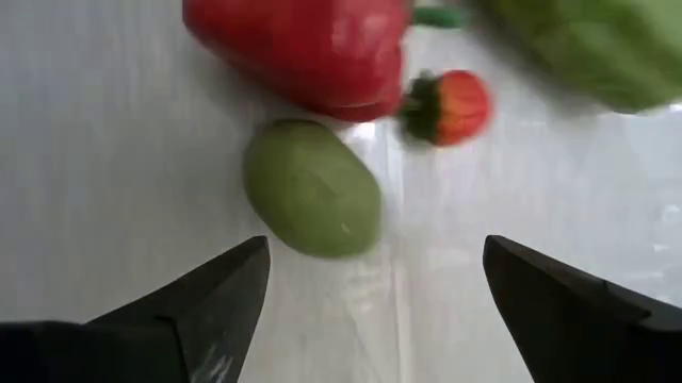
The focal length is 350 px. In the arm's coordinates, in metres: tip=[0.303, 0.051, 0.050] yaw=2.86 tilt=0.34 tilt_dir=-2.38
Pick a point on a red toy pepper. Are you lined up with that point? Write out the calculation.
Red toy pepper: at (315, 47)
Where the gripper would land: (357, 235)
Offset right in the image ≈ -0.019 m
Offset up in the image ≈ 0.062 m
Image right, in the arm's axes = (cos(yaw), sin(yaw)) = (cos(2.86), sin(2.86)) = (-0.961, 0.278)
Image up, in the arm's axes = (-sin(yaw), cos(yaw)) = (-0.278, -0.961)
Move = offset right × image right + offset up × image up = -0.019 × (-0.961, 0.278) + 0.062 × (-0.278, -0.961) = (0.001, -0.065) m
Goal = tip + move = (0.303, 0.051) + (0.001, -0.065) = (0.304, -0.014) m
Distance to move = √(0.001² + (-0.065)²) = 0.065 m
Lined up (within 0.02 m)? 0.065 ≥ 0.02, so no
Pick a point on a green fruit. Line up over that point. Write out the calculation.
Green fruit: at (313, 193)
Where the gripper would land: (357, 235)
Offset right in the image ≈ -0.017 m
Offset up in the image ≈ 0.017 m
Image right, in the arm's axes = (cos(yaw), sin(yaw)) = (cos(2.86), sin(2.86)) = (-0.961, 0.278)
Image up, in the arm's axes = (-sin(yaw), cos(yaw)) = (-0.278, -0.961)
Move = offset right × image right + offset up × image up = -0.017 × (-0.961, 0.278) + 0.017 × (-0.278, -0.961) = (0.012, -0.021) m
Goal = tip + move = (0.303, 0.051) + (0.012, -0.021) = (0.315, 0.030) m
Distance to move = √(0.012² + (-0.021)²) = 0.024 m
Already lined up (within 0.02 m)? 0.024 ≥ 0.02, so no
